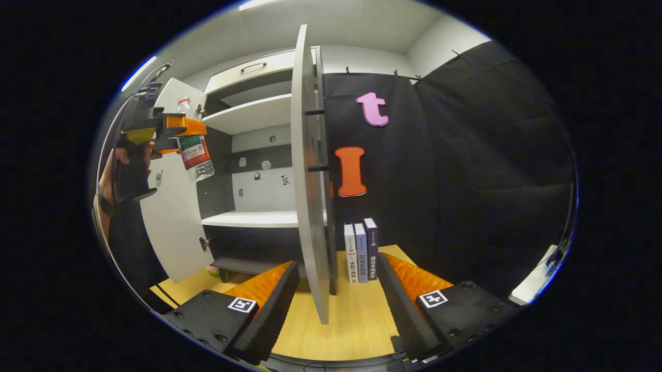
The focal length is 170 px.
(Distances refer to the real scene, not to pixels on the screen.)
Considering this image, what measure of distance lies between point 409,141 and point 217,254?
50.06 inches

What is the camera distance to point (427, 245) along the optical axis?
0.92 m

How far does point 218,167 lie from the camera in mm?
661

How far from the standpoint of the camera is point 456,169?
766mm

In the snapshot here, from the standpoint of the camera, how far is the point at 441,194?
0.87 m

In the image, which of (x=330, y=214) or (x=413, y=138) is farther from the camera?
(x=413, y=138)

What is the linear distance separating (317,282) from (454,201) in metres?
0.95

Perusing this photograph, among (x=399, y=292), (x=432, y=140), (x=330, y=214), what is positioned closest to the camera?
(x=399, y=292)

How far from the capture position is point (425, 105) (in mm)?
877

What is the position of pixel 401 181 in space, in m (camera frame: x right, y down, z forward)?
(0.419, -0.061, 0.926)

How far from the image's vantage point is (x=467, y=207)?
27.66 inches

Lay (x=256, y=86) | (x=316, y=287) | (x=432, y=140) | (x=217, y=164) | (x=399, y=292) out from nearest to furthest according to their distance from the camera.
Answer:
(x=399, y=292) < (x=316, y=287) < (x=256, y=86) < (x=217, y=164) < (x=432, y=140)

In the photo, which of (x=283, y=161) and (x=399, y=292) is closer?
(x=399, y=292)

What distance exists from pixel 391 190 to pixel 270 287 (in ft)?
3.06

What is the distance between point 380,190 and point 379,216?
0.588ft

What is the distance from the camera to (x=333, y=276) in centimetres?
46.8

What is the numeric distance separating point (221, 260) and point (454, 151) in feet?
4.61

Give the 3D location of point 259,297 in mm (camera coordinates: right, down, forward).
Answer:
(-47, 80, 79)

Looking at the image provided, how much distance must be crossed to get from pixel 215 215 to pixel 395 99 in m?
1.31

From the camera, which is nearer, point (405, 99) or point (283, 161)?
point (283, 161)

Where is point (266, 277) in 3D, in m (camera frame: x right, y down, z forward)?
(-0.053, 0.080, 0.108)

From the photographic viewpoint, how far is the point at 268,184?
78.2cm

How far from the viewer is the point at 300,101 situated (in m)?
0.20
